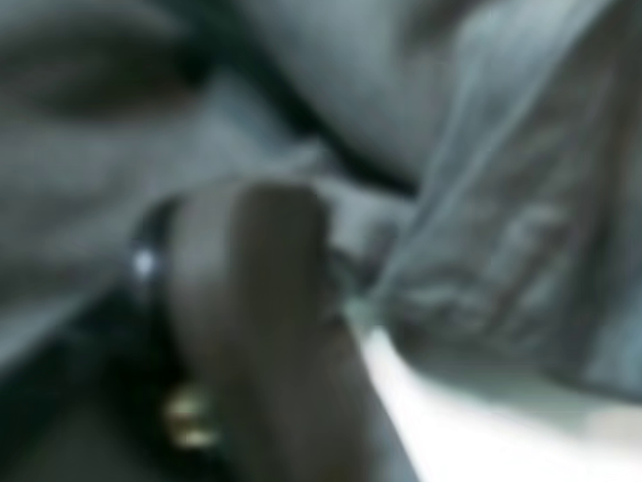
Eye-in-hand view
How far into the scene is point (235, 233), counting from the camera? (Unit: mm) 89 mm.
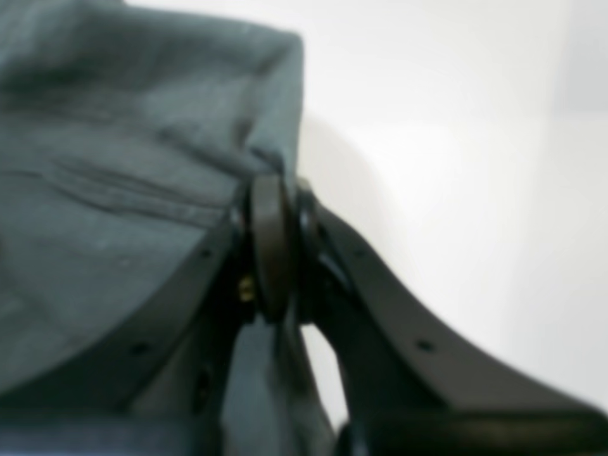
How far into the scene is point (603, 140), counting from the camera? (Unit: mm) 217 mm.
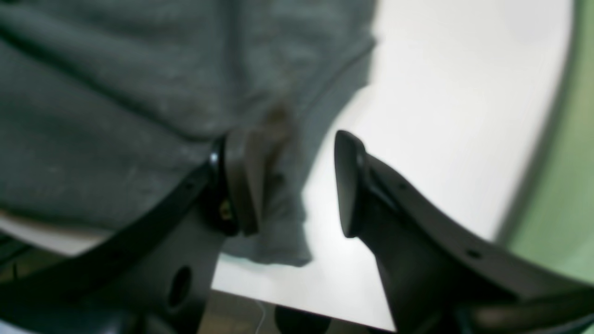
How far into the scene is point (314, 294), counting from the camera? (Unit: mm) 163 mm.
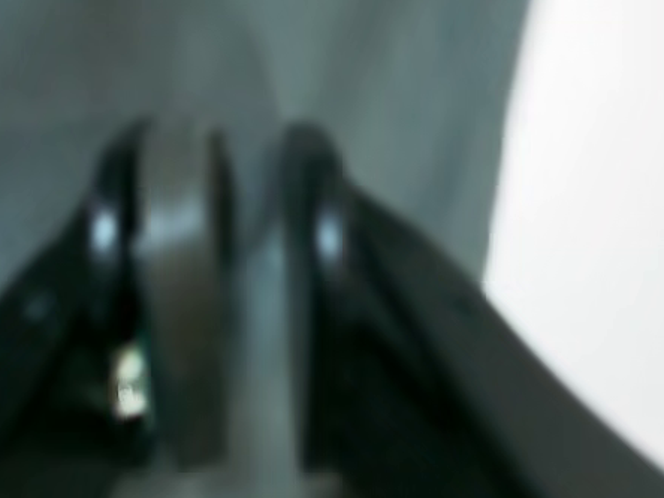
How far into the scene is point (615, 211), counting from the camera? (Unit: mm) 145 mm.
